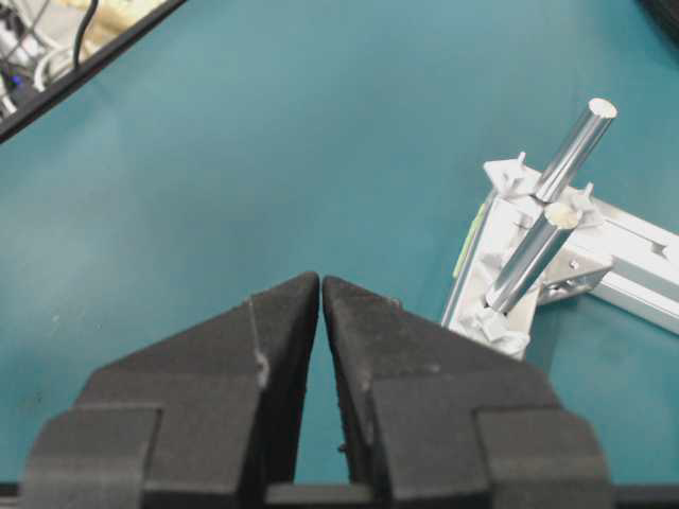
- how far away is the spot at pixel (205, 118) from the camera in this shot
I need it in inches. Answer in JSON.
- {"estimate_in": 13.8}
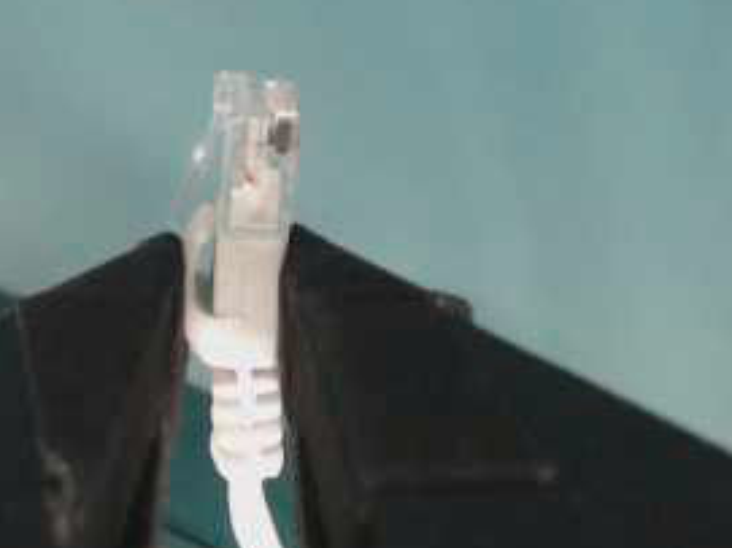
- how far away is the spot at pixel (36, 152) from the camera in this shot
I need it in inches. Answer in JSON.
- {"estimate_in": 9.4}
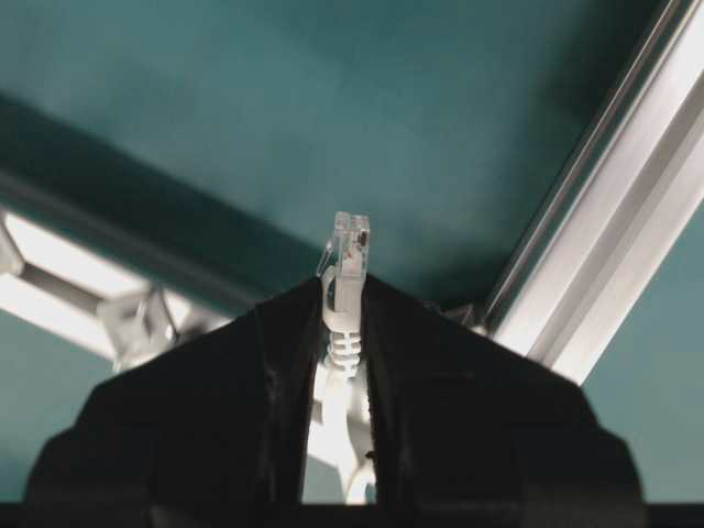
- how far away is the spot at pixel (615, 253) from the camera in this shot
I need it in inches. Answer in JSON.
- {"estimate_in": 7.8}
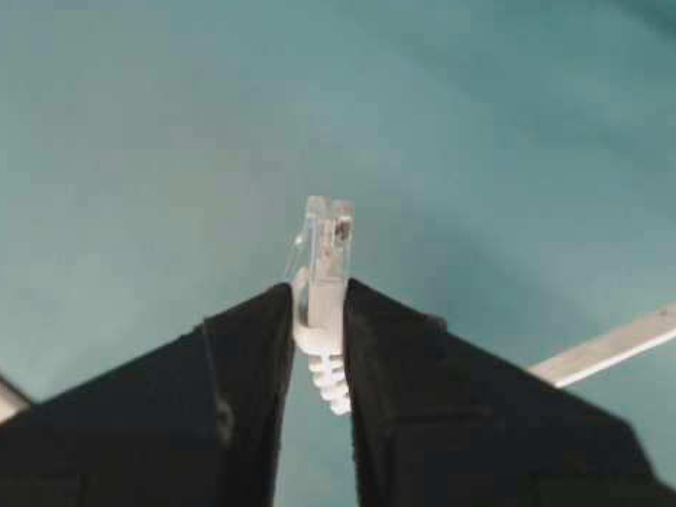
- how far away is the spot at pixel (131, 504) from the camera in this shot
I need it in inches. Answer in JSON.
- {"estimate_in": 2.9}
